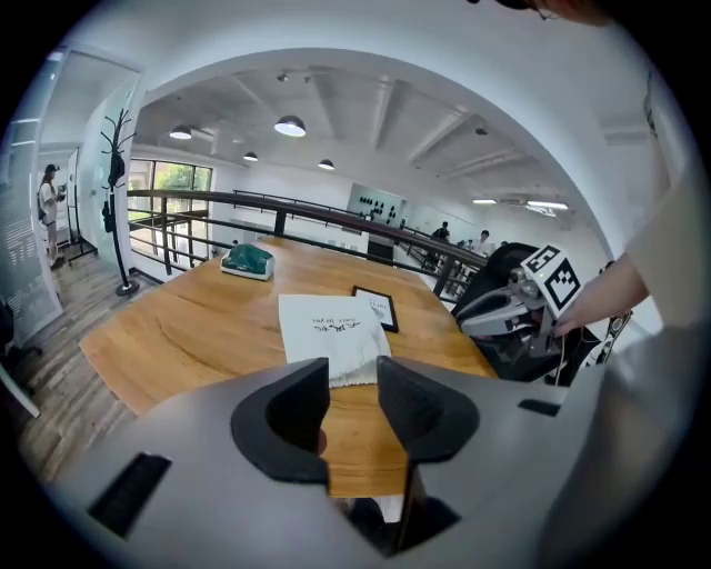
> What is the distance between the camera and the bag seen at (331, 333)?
approx. 0.34 m
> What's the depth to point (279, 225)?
approx. 1.09 m
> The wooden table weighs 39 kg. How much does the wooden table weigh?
39 kg
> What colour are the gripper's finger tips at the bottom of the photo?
The gripper's finger tips are black.
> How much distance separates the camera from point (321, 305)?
approx. 0.44 m
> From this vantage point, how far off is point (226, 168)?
approx. 4.69 m
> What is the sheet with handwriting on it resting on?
It is resting on a wooden table.
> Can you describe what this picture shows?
A gripper is held over a wooden table with a white sheet with writing, a black-framed card and a green and white item on it, in a bright indoor space with railings, hanging lamps and a few people in the background.
